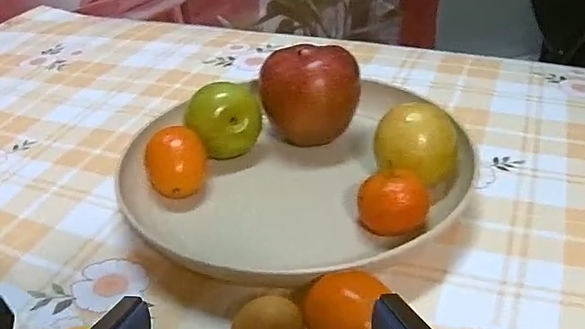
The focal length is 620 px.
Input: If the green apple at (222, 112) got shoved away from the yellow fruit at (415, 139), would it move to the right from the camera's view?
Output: No.
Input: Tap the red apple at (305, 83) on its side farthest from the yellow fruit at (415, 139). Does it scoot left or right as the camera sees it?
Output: Right.
